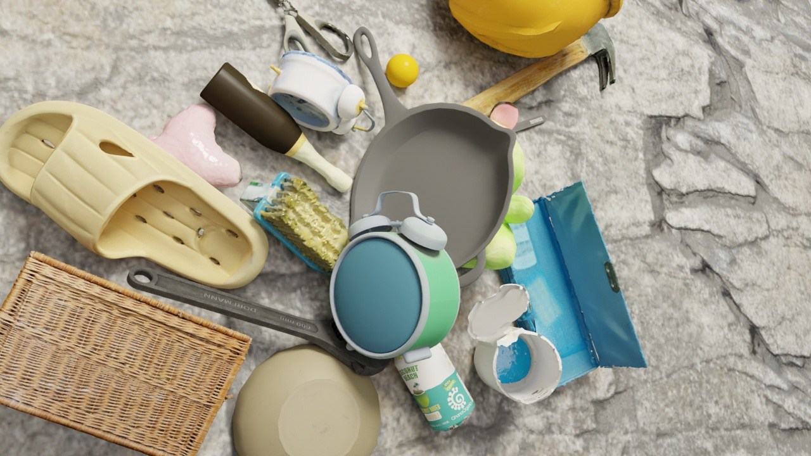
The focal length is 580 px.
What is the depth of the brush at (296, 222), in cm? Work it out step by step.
Edges: (246, 188), (334, 263)
True span across the line of sight: about 12.1 cm
Span in the image = sqrt((334 - 246)^2 + (263 - 188)^2) = 116 px
Depth = focal length * true span / span in the image = 580 * 12.1 / 116 = 60.5 cm
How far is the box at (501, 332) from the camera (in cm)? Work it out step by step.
Edges: (486, 298), (537, 401)
True span across the line of sight: about 12.4 cm
Span in the image = sqrt((537 - 486)^2 + (401 - 298)^2) = 115 px
Depth = focal length * true span / span in the image = 580 * 12.4 / 115 = 62.5 cm
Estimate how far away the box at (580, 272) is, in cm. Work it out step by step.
Edges: (571, 184), (571, 381)
True span across the line of sight: about 23.5 cm
Span in the image = 381 - 184 = 197 px
Depth = focal length * true span / span in the image = 580 * 23.5 / 197 = 69.2 cm
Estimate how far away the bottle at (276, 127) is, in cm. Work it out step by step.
Edges: (211, 78), (349, 189)
True span across the line of sight: about 19.2 cm
Span in the image = sqrt((349 - 211)^2 + (189 - 78)^2) = 177 px
Depth = focal length * true span / span in the image = 580 * 19.2 / 177 = 62.9 cm
